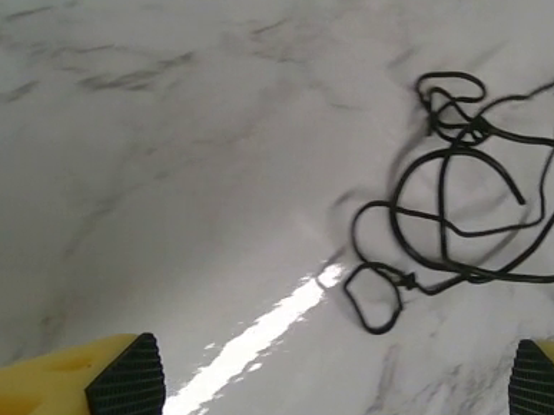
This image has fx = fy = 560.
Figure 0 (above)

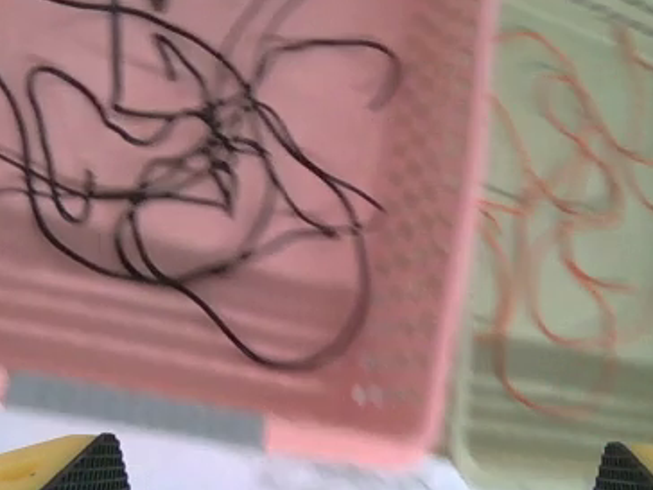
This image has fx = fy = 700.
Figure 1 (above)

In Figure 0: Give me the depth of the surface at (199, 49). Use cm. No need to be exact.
15 centimetres

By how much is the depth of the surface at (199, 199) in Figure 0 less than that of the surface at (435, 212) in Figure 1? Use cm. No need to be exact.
14 centimetres

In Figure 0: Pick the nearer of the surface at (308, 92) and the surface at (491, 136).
The surface at (308, 92)

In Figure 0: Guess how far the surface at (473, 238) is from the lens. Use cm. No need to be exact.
20 centimetres

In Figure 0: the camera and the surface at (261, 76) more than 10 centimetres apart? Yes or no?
Yes

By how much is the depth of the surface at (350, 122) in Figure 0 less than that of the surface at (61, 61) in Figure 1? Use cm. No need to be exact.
14 centimetres

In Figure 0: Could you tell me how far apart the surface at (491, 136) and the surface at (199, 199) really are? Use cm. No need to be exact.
12 centimetres

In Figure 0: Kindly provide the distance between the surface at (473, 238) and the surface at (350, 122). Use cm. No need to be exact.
7 centimetres

